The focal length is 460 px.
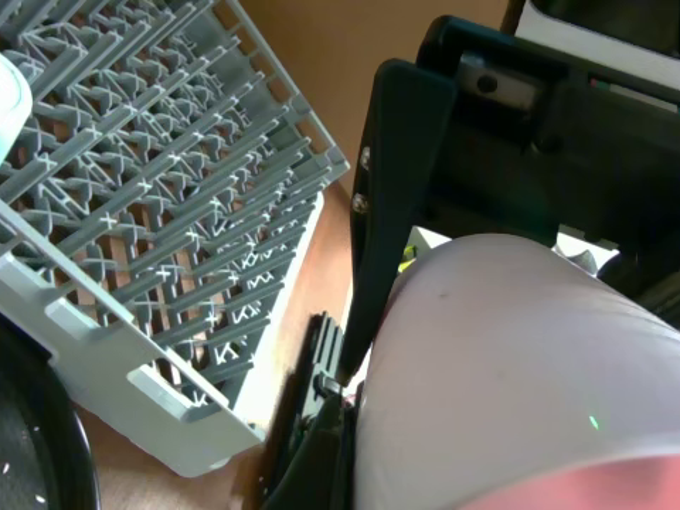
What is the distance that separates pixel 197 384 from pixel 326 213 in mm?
538

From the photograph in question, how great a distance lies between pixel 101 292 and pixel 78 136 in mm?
178

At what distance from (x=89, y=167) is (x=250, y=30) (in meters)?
0.332

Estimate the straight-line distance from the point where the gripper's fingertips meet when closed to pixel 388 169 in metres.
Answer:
0.059

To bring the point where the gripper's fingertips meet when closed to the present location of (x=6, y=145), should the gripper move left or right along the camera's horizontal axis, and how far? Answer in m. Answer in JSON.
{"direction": "left", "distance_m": 0.215}

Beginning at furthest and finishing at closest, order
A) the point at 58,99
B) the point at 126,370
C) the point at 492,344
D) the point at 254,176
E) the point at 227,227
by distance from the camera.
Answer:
the point at 254,176 > the point at 227,227 > the point at 58,99 > the point at 126,370 > the point at 492,344

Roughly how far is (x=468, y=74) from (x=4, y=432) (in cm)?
35.5

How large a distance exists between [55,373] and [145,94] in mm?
304

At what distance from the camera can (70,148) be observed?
0.389 meters

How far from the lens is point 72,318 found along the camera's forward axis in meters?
0.314

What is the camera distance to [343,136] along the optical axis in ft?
2.714

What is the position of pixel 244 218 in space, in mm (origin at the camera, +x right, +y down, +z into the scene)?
(-118, -45, 578)

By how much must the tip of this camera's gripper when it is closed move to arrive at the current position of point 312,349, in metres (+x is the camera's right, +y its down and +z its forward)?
(-0.040, 0.092, 0.526)

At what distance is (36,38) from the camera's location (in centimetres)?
43.9

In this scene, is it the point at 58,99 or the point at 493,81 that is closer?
the point at 493,81

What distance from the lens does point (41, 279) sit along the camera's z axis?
0.998 feet

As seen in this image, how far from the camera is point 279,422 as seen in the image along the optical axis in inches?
20.82

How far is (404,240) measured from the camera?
0.113 meters

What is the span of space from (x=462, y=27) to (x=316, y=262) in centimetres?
62.0

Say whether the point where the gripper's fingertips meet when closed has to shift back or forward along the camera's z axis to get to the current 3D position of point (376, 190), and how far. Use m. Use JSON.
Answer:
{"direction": "forward", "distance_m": 0.019}

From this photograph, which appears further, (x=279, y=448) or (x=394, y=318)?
(x=279, y=448)

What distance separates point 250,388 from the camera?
46.9 centimetres

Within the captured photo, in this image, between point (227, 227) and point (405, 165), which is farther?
point (227, 227)

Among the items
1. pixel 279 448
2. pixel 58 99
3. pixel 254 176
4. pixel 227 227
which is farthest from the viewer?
pixel 254 176

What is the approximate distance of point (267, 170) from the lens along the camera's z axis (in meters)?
0.646

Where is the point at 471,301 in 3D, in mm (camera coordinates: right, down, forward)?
(24, 9, 85)

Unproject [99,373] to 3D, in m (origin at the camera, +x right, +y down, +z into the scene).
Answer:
(-0.171, 0.084, 0.334)
